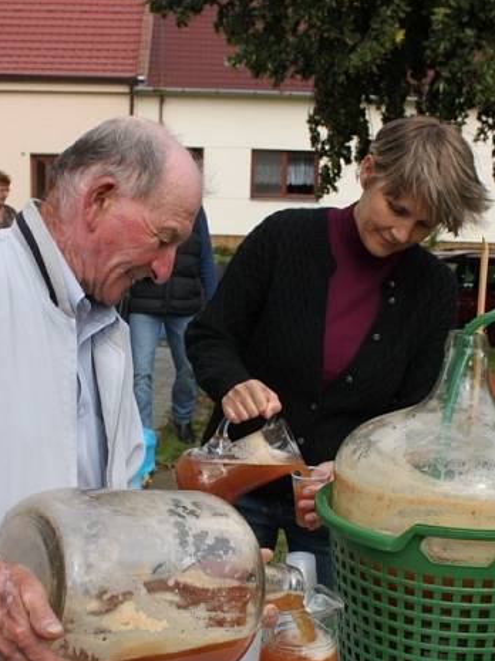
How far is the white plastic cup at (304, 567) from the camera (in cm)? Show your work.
Opposite edges: (288, 552), (313, 588)
Real size: about 8.3 cm
Apparent size = sqrt((313 - 288)^2 + (588 - 552)^2) = 44 px
Focal length: about 1080 px
Depth = focal length * real size / apparent size = 1080 * 8.3 / 44 = 203.7 cm
